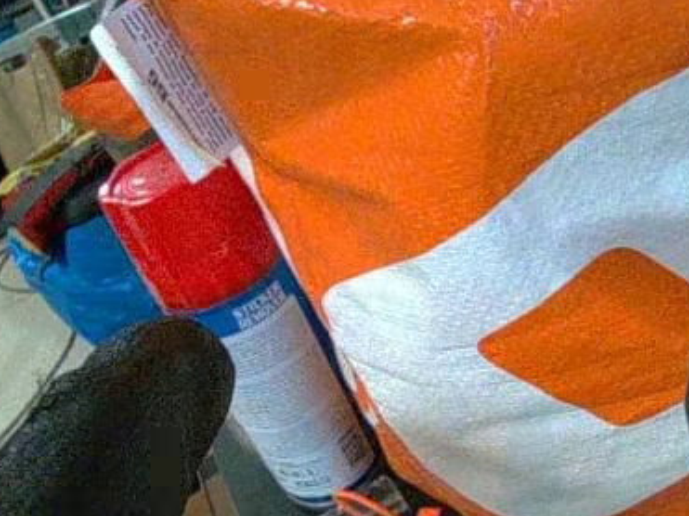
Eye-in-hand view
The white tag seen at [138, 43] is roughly 1.6 cm across.
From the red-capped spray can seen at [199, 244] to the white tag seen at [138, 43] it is 9.2 cm.
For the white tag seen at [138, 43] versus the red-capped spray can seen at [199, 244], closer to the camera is the white tag.
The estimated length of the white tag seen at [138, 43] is 4.1 cm.
